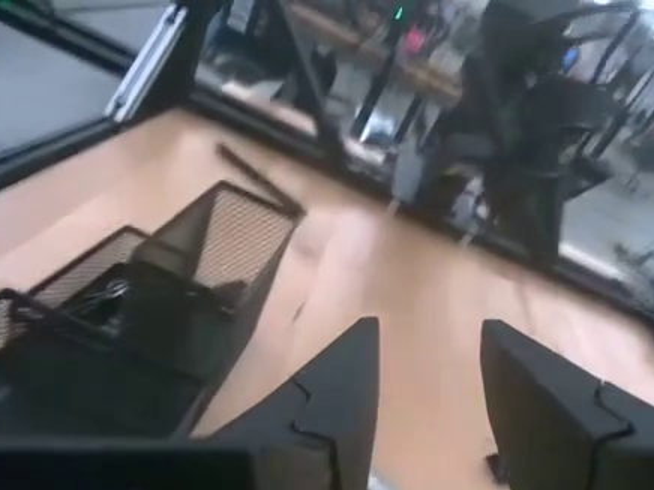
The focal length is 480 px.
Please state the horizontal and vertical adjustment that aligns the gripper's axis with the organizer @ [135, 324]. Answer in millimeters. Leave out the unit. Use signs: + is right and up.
(-138, -56)
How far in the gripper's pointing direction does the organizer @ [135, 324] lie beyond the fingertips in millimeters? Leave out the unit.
119
